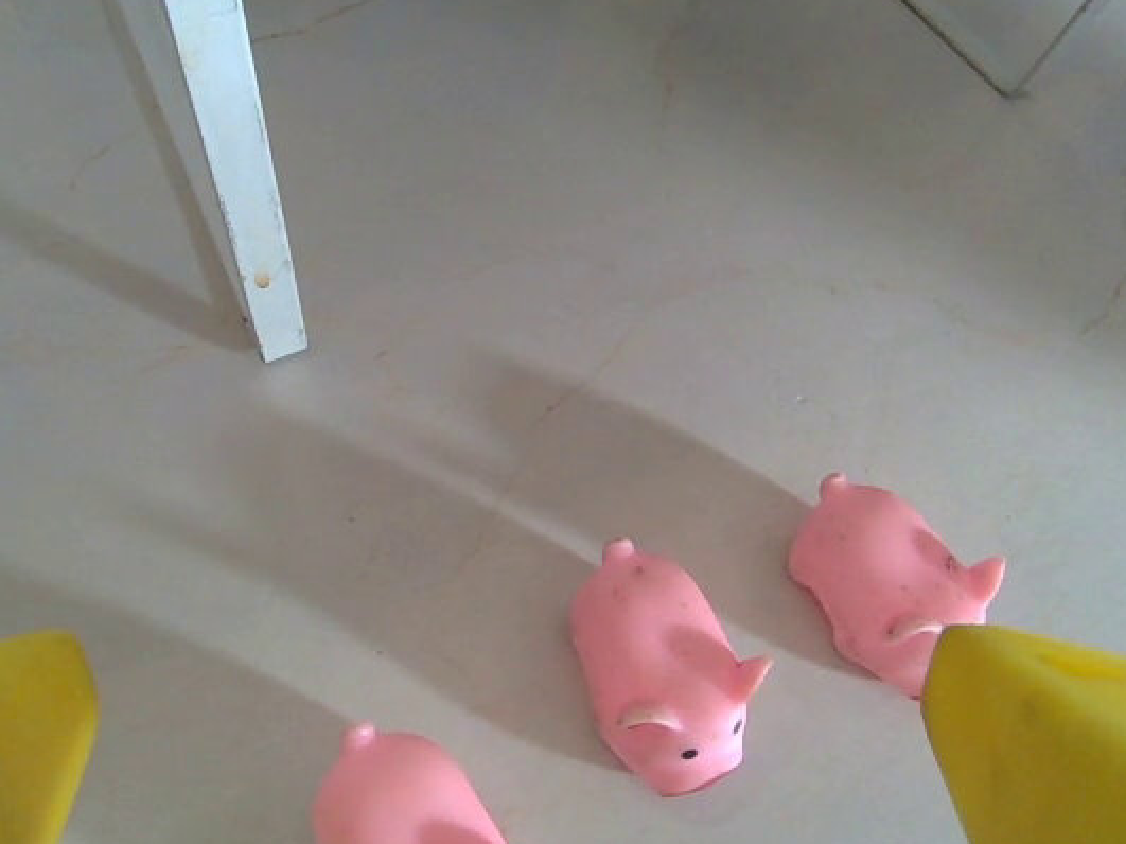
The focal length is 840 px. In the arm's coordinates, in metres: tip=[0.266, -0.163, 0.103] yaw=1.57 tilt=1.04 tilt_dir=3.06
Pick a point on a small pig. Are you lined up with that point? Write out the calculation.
Small pig: pixel (669, 686)
Where the gripper would land if it went straight down: (459, 763)
Offset right in the image ~ 0.039 m
Offset up in the image ~ 0.013 m
Image right, in the arm's axes = (cos(yaw), sin(yaw)) = (cos(1.57), sin(1.57)) = (0.001, 1.000)
Image up, in the arm's axes = (-sin(yaw), cos(yaw)) = (-1.000, 0.001)
Move = offset right * image right + offset up * image up = 0.039 * (0.001, 1.000) + 0.013 * (-1.000, 0.001) = (-0.013, 0.039) m
New position = tip + move = (0.266, -0.163) + (-0.013, 0.039) = (0.253, -0.124) m
Distance to move = sqrt((-0.013)**2 + 0.039**2) = 0.041 m
Lined up (within 0.02 m)? 0.041 >= 0.02, so no
